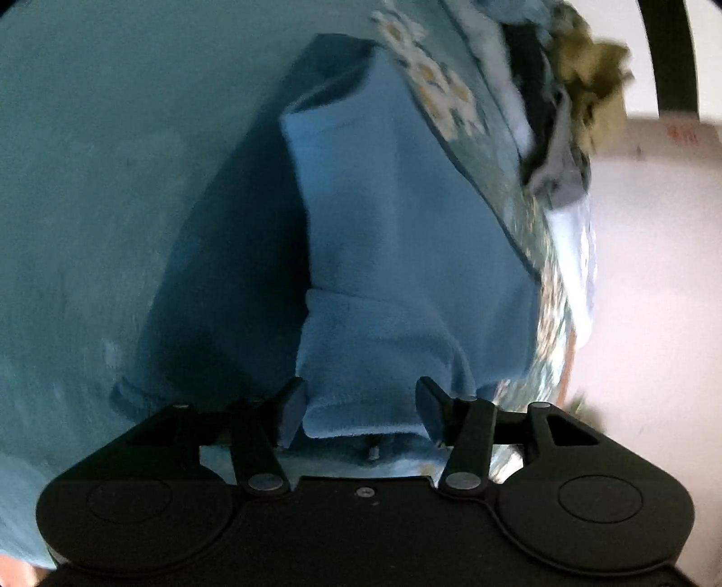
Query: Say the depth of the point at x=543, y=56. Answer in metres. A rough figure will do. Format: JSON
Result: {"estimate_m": 0.37}
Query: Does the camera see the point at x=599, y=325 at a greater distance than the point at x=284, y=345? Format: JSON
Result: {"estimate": true}
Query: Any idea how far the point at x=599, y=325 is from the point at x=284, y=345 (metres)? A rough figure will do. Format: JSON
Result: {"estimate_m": 2.41}
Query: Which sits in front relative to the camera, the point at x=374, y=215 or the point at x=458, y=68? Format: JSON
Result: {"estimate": "point at x=374, y=215"}
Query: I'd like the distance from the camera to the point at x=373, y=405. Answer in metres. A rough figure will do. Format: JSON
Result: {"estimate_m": 0.14}
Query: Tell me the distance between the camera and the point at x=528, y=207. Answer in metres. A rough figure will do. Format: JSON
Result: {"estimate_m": 0.56}
